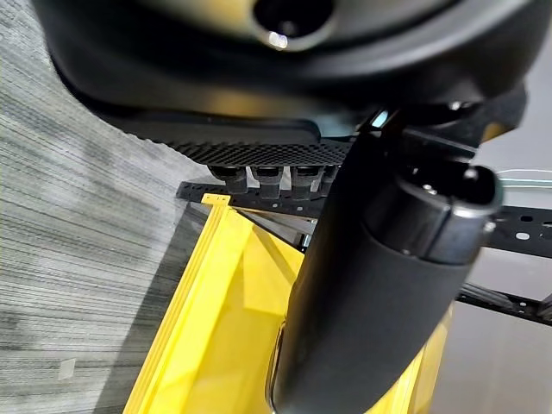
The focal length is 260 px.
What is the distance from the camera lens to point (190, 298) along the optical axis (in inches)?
19.61

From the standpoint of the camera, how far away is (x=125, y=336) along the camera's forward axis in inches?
24.66

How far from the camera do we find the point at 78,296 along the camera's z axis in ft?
1.781

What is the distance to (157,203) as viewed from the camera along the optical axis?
631 millimetres

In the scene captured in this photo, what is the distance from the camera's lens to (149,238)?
0.630 meters

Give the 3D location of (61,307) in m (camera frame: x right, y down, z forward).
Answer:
(-0.454, 0.171, 0.525)

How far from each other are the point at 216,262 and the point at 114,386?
0.421 metres

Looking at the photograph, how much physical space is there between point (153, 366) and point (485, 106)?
58.8 cm

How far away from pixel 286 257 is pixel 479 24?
2.176 feet

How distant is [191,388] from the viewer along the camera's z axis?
0.533 m

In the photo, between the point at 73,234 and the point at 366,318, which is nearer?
the point at 366,318

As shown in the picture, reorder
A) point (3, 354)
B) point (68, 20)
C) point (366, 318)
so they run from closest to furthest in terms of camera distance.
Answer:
point (68, 20) → point (366, 318) → point (3, 354)

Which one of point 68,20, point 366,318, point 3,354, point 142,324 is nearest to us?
point 68,20

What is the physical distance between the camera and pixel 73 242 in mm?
524

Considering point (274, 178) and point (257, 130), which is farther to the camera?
point (274, 178)

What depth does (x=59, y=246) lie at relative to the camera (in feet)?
1.667

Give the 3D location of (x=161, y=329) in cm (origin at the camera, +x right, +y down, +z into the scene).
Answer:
(-24.2, 20.7, 50.5)

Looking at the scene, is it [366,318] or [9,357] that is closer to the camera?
[366,318]

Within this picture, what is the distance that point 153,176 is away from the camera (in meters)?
0.612

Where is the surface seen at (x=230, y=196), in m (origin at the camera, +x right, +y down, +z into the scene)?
(-0.119, -0.052, 0.541)

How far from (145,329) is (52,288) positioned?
0.750ft

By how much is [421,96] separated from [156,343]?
58.7 cm

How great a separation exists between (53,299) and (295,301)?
0.650 meters
